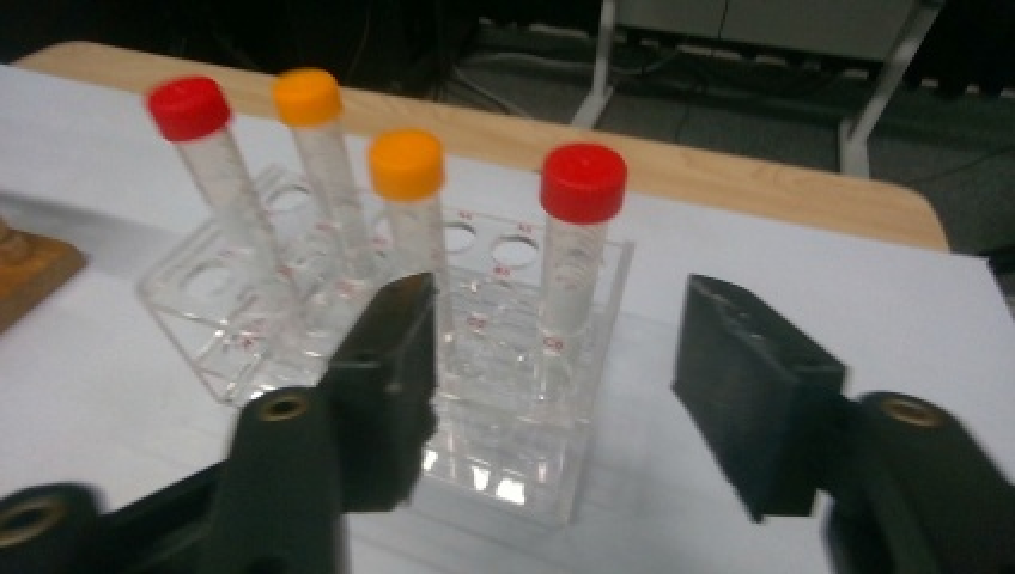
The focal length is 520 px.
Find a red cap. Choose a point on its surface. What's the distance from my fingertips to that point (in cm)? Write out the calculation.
Where the fingertips would meet: pixel (548, 316), depth: about 11.2 cm
Red cap: pixel (187, 106), depth: about 14.7 cm
Ahead = object depth - fingertip depth = 14.7 - 11.2 = 3.5 cm
Right of the fingertips: about -9.9 cm
Down from the fingertips: about -5.8 cm
Distance = sqrt(ahead^2 + right^2 + down^2) = sqrt(3.5^2 + (-9.9)^2 + (-5.8)^2) = 12.0 cm
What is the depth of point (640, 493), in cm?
19.6
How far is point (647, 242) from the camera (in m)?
0.29
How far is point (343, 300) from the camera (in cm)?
17.1
